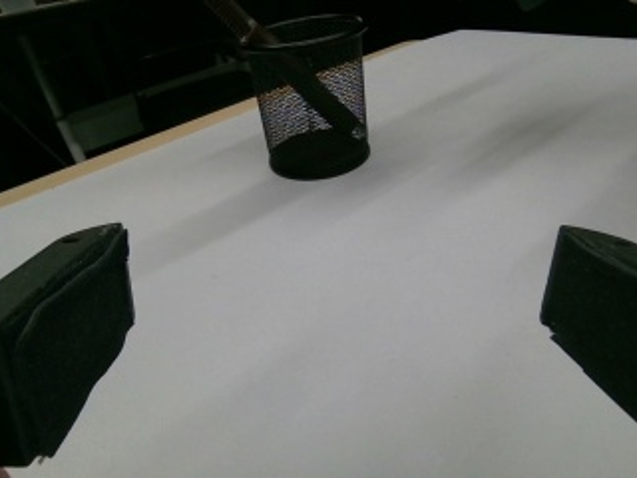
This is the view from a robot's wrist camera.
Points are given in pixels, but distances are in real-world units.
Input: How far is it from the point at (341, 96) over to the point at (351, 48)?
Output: Measured in 3D, the distance from the point at (341, 96) to the point at (351, 48) is 3.1 centimeters.
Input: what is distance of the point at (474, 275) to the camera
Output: The point at (474, 275) lies at roughly 22.6 centimeters from the camera.
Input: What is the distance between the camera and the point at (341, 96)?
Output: The scene depth at the point at (341, 96) is 30.0 centimeters.
